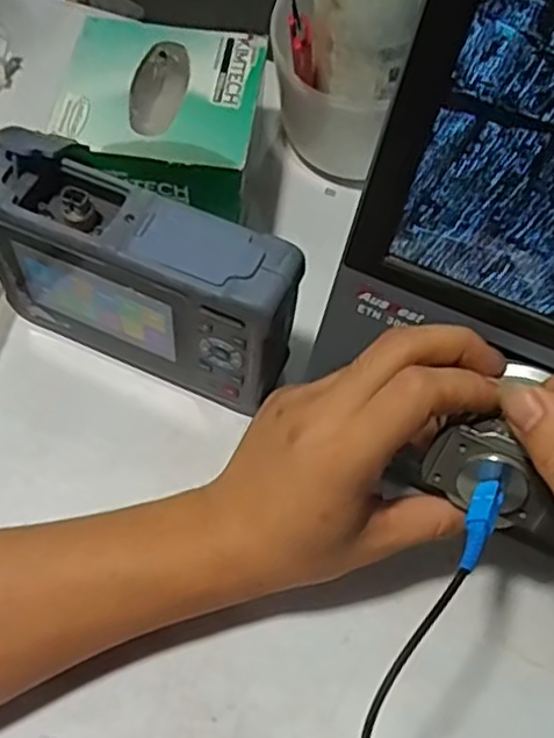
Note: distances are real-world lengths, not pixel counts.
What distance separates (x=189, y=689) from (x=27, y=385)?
19.8cm

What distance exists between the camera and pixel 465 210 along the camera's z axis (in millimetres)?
293

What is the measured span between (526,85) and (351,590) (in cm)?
24.4

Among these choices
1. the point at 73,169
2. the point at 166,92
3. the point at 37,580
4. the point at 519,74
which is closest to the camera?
the point at 519,74

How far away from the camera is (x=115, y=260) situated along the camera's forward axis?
339 mm

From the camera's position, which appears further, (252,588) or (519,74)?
(252,588)

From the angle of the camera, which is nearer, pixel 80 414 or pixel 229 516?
pixel 229 516

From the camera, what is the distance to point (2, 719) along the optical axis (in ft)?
1.040

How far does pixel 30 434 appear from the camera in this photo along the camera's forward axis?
15.82 inches

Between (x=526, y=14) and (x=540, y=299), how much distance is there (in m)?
0.107

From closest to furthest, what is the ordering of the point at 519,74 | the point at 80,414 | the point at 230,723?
1. the point at 519,74
2. the point at 230,723
3. the point at 80,414

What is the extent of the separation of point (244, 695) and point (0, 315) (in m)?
0.269

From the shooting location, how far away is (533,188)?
0.277m

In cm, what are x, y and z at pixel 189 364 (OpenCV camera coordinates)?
(-4.9, -0.2, 39.2)

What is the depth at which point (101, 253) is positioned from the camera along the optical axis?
13.46 inches

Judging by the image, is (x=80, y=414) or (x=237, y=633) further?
(x=80, y=414)

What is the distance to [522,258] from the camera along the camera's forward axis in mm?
296

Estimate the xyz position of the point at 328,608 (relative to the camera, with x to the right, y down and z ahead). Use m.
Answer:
(0.026, 0.125, 0.362)

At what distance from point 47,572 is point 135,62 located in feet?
1.055

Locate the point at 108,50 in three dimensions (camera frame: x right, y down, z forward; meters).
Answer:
(-0.106, -0.197, 0.454)

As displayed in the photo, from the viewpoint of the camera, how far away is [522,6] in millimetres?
244

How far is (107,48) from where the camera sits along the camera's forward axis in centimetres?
45.5

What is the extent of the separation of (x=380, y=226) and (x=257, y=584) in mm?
165
